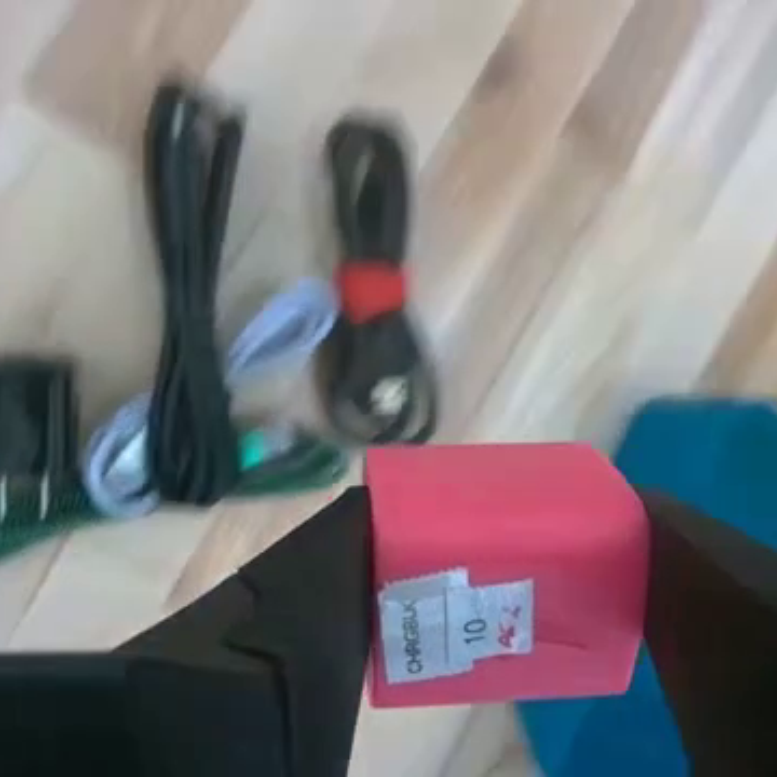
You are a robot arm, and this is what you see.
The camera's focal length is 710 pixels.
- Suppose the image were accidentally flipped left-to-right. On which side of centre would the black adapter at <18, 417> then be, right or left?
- Right.
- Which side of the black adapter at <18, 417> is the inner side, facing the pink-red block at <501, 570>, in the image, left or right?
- Right.
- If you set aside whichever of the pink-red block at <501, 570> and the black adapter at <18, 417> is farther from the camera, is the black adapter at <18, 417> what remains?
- No.
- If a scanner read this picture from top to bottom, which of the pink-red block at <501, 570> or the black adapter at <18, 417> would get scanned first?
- The black adapter.
